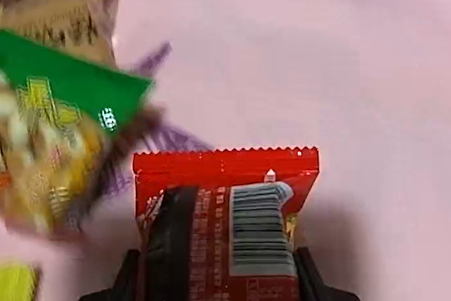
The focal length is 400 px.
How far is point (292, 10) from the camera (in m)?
0.166
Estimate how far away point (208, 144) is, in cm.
14.6
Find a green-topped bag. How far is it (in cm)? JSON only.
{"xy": [50, 113], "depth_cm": 11.9}
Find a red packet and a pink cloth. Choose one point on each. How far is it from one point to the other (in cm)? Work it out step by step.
Red packet: pixel (216, 300), depth ≈ 9.8 cm
Pink cloth: pixel (442, 90), depth ≈ 14.5 cm
Gap in the image plane ≈ 11.3 cm
Depth gap = 14.5 − 9.8 = 4.7 cm
Total distance = √(gap in the image plane² + depth gap²) = √(11.3² + 4.7²) = 12.2 cm
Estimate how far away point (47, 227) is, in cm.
12.2
